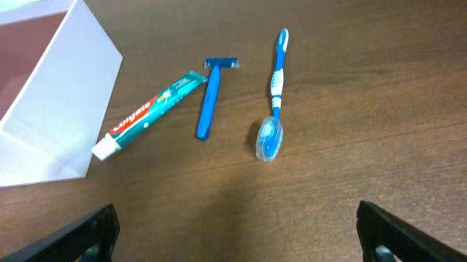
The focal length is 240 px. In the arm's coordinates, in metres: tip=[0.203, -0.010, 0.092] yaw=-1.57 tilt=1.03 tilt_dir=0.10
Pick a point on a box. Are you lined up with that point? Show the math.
Box: pixel (60, 57)
Where the gripper would land if it went straight down: (254, 250)
Offset right in the image ≈ -0.174 m
Offset up in the image ≈ 0.163 m
Image right, in the arm's axes = (cos(yaw), sin(yaw)) = (cos(-1.57), sin(-1.57)) = (0.001, -1.000)
Image up, in the arm's axes = (-sin(yaw), cos(yaw)) = (1.000, 0.001)
Move = offset right * image right + offset up * image up = -0.174 * (0.001, -1.000) + 0.163 * (1.000, 0.001) = (0.163, 0.174) m
Target = tip + move = (0.203, -0.010) + (0.163, 0.174) = (0.366, 0.164) m
Length of the move = sqrt(0.163^2 + 0.174^2) = 0.238 m
Lined up (within 0.02 m)? 0.238 >= 0.02, so no
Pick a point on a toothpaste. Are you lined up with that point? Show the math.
Toothpaste: pixel (133, 124)
Where the gripper would land if it went straight down: (254, 250)
Offset right in the image ≈ -0.119 m
Offset up in the image ≈ 0.118 m
Image right, in the arm's axes = (cos(yaw), sin(yaw)) = (cos(-1.57), sin(-1.57)) = (0.001, -1.000)
Image up, in the arm's axes = (-sin(yaw), cos(yaw)) = (1.000, 0.001)
Move = offset right * image right + offset up * image up = -0.119 * (0.001, -1.000) + 0.118 * (1.000, 0.001) = (0.118, 0.119) m
Target = tip + move = (0.203, -0.010) + (0.118, 0.119) = (0.321, 0.109) m
Length of the move = sqrt(0.118^2 + 0.119^2) = 0.168 m
Lined up (within 0.02 m)? 0.168 >= 0.02, so no
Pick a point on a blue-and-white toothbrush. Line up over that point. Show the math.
Blue-and-white toothbrush: pixel (268, 140)
Where the gripper would land if it went straight down: (254, 250)
Offset right in the image ≈ 0.018 m
Offset up in the image ≈ 0.084 m
Image right, in the arm's axes = (cos(yaw), sin(yaw)) = (cos(-1.57), sin(-1.57)) = (0.001, -1.000)
Image up, in the arm's axes = (-sin(yaw), cos(yaw)) = (1.000, 0.001)
Move = offset right * image right + offset up * image up = 0.018 * (0.001, -1.000) + 0.084 * (1.000, 0.001) = (0.084, -0.018) m
Target = tip + move = (0.203, -0.010) + (0.084, -0.018) = (0.287, -0.028) m
Length of the move = sqrt(0.084^2 + (-0.018)^2) = 0.086 m
Lined up to begin with (within 0.02 m)? 0.086 >= 0.02, so no
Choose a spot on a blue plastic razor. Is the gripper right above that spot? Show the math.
Blue plastic razor: pixel (229, 62)
Where the gripper would land if it went straight down: (254, 250)
Offset right in the image ≈ -0.020 m
Offset up in the image ≈ 0.207 m
Image right, in the arm's axes = (cos(yaw), sin(yaw)) = (cos(-1.57), sin(-1.57)) = (0.001, -1.000)
Image up, in the arm's axes = (-sin(yaw), cos(yaw)) = (1.000, 0.001)
Move = offset right * image right + offset up * image up = -0.020 * (0.001, -1.000) + 0.207 * (1.000, 0.001) = (0.207, 0.020) m
Target = tip + move = (0.203, -0.010) + (0.207, 0.020) = (0.410, 0.010) m
Length of the move = sqrt(0.207^2 + 0.020^2) = 0.208 m
Lined up (within 0.02 m)? 0.208 >= 0.02, so no
